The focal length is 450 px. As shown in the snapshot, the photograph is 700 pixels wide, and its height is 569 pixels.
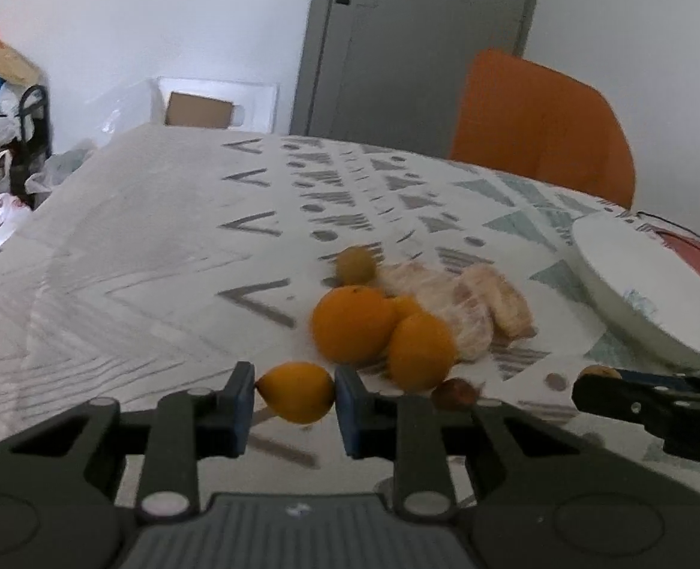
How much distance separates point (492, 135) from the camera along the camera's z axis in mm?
740

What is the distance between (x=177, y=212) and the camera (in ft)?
1.011

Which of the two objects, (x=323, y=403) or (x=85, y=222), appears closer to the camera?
(x=323, y=403)

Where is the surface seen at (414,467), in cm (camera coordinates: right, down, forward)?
(1.2, 3.2, 7.3)

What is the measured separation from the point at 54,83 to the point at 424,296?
1.765m

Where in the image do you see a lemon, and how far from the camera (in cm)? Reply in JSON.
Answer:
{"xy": [295, 391], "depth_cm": 13.2}

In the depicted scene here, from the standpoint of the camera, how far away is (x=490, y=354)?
26.1 centimetres

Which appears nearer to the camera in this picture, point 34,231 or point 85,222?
point 34,231

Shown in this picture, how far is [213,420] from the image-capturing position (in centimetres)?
9.5

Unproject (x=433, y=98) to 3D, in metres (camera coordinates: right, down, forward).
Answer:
(0.344, -0.728, 1.641)

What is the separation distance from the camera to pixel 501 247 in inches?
14.50

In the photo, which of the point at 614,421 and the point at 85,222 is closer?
the point at 614,421

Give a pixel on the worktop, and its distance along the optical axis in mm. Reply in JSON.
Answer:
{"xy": [110, 251], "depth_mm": 252}

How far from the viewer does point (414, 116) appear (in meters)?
1.676

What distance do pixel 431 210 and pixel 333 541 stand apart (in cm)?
36.3

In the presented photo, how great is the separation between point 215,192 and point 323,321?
18.2 centimetres

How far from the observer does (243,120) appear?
1.559 meters

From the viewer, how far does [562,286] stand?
1.128 ft

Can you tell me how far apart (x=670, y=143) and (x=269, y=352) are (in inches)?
48.03
